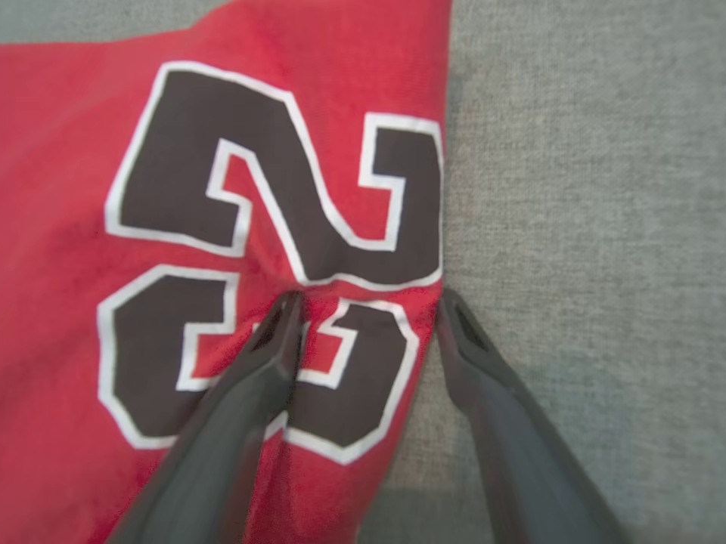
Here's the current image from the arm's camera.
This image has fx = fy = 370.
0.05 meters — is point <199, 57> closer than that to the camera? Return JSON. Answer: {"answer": false}
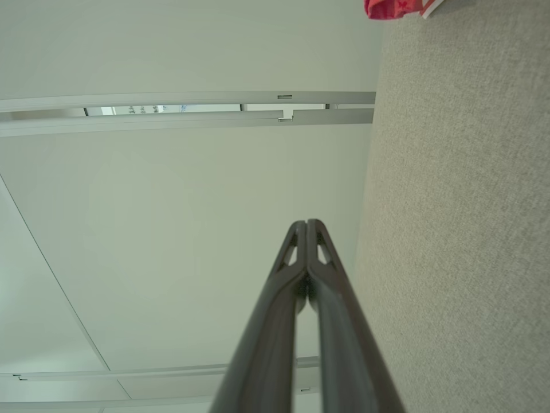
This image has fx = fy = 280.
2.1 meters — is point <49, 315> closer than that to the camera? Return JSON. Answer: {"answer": true}
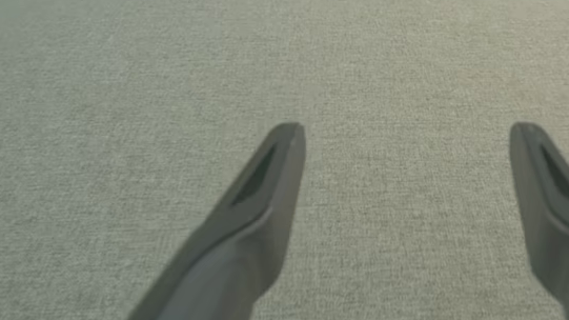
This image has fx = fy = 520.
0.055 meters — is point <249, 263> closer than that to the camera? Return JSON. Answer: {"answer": false}
